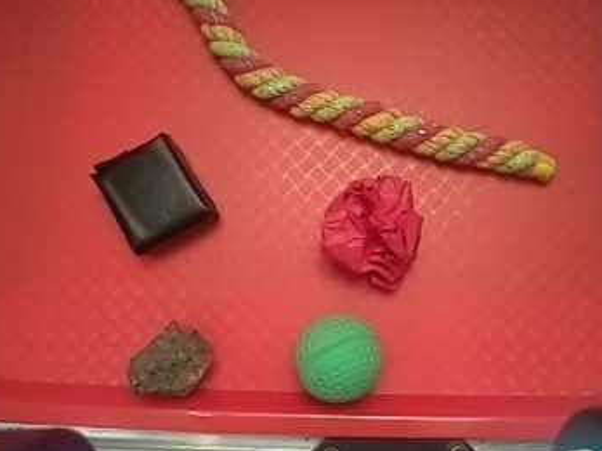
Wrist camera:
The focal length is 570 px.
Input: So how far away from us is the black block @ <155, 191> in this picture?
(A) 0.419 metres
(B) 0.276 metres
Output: (B)
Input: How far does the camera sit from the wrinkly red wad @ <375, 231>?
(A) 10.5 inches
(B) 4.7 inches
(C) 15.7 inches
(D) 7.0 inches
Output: (A)
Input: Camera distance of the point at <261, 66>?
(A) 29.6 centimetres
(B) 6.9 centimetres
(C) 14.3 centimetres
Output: (A)
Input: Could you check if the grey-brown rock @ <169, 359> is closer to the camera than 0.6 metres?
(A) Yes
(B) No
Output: (A)
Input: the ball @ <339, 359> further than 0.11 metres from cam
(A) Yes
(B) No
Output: (A)
